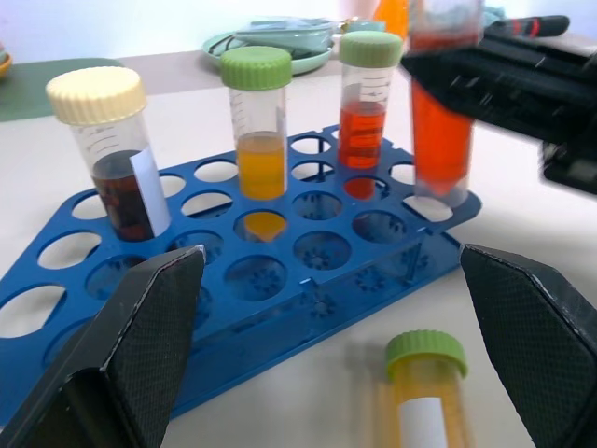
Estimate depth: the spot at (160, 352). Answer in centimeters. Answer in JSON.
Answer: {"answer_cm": 7.2}
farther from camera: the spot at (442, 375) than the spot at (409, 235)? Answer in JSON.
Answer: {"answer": false}
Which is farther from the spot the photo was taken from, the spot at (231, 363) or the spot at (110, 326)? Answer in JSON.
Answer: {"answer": "spot at (231, 363)"}
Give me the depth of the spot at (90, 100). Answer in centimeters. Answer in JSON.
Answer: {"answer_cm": 13.7}
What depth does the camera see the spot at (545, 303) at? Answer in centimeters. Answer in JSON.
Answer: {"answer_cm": 6.7}
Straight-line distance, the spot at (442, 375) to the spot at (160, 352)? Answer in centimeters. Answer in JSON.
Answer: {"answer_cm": 11.6}
